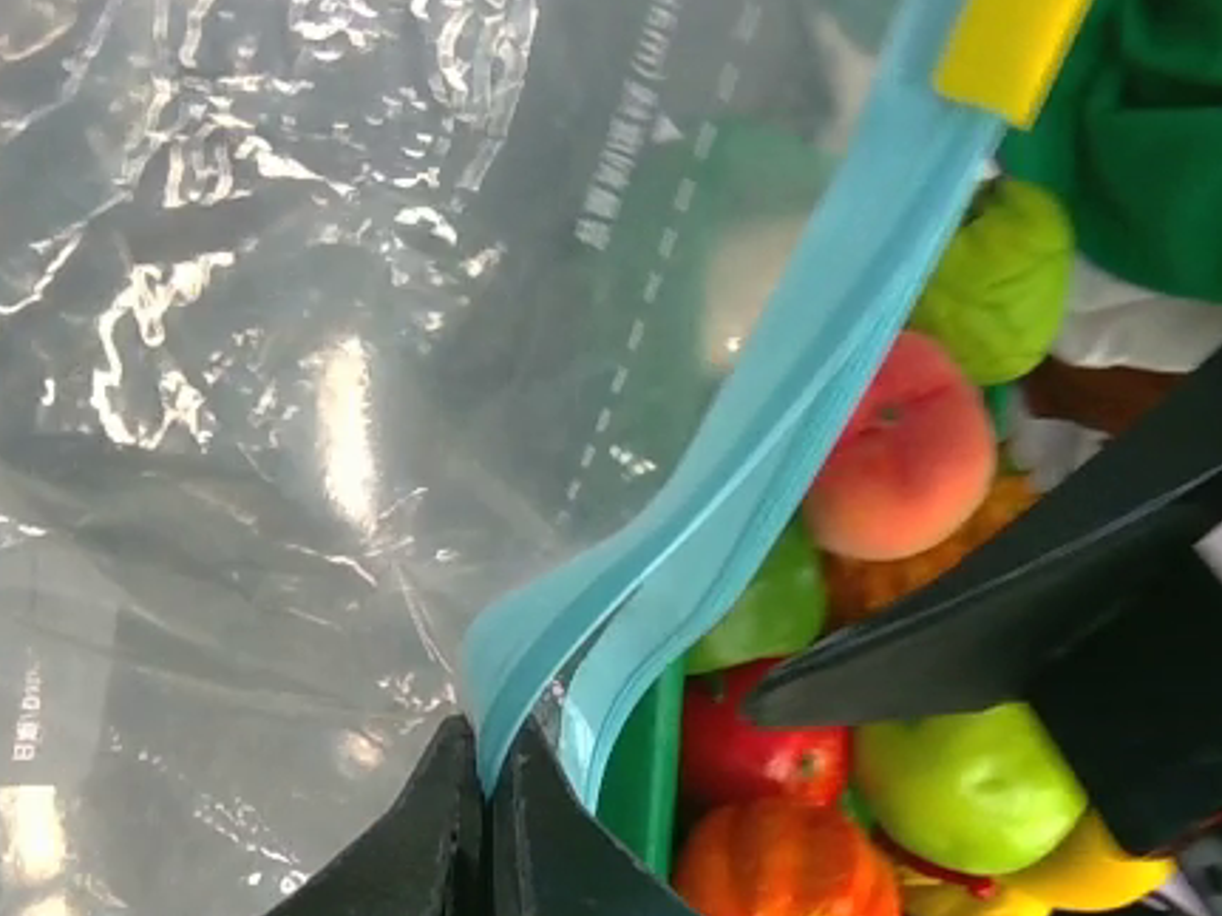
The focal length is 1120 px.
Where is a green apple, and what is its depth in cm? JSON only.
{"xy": [990, 304], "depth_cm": 37.8}
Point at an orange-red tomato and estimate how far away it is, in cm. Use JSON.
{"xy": [778, 872], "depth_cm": 35.2}
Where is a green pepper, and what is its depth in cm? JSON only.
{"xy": [778, 616], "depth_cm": 37.4}
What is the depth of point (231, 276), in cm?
28.7
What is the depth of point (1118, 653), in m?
0.220
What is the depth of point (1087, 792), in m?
0.225
